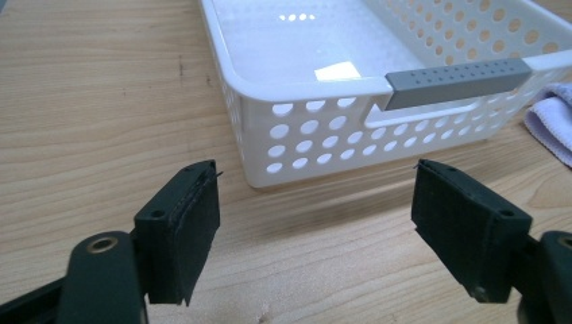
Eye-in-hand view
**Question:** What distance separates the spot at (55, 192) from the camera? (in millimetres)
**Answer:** 166

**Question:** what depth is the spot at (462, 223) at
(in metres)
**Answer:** 0.08

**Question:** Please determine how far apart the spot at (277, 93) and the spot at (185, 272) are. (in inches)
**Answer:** 3

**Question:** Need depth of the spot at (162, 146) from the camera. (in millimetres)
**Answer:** 193

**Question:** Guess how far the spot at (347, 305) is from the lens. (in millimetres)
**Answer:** 144

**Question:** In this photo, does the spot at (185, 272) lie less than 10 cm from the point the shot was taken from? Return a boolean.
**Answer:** True

